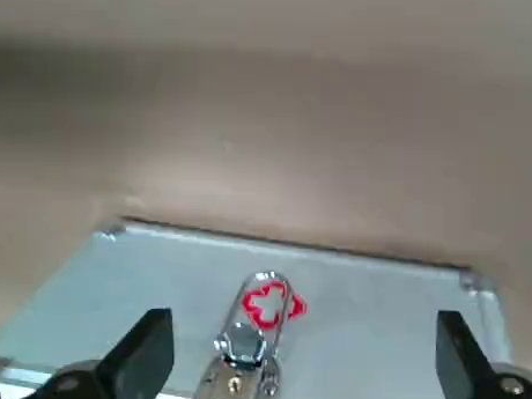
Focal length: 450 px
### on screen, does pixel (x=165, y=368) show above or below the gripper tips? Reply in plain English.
Pixel (x=165, y=368) appears below the gripper tips in the photo.

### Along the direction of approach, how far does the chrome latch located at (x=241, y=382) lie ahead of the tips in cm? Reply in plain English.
Measured along the approach axis, the fingertips are short of the chrome latch located at (x=241, y=382) by 1.8 cm.

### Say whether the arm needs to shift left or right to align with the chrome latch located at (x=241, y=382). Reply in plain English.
The chrome latch located at (x=241, y=382) is positioned to the gripper's left.

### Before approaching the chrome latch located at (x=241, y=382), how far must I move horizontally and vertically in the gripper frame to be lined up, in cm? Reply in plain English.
The in-plane displacement from the gripper axis to the chrome latch located at (x=241, y=382) amounts to 2.8 cm to the left and 3.7 cm down.

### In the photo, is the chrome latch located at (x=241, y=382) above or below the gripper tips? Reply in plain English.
In the photo, the chrome latch located at (x=241, y=382) is below the gripper tips.

